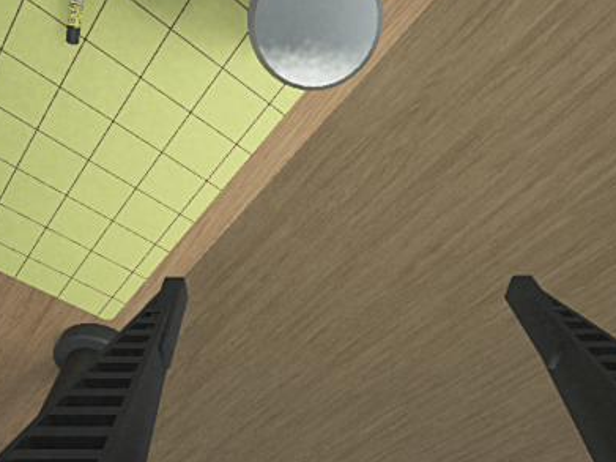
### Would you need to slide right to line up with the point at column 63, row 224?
No

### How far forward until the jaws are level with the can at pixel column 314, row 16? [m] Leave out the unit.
0.130

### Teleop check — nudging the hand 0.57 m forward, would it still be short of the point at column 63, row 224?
No

